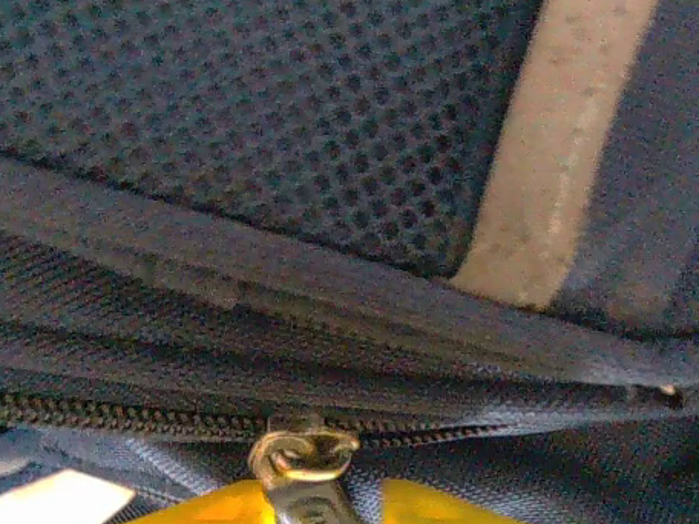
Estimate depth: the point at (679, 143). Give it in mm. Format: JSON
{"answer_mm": 86}

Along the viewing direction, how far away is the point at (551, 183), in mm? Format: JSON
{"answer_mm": 87}

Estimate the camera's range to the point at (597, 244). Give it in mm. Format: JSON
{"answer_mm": 87}

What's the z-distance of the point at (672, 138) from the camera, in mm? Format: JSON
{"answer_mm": 86}

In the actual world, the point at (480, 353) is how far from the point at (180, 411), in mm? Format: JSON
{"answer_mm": 49}

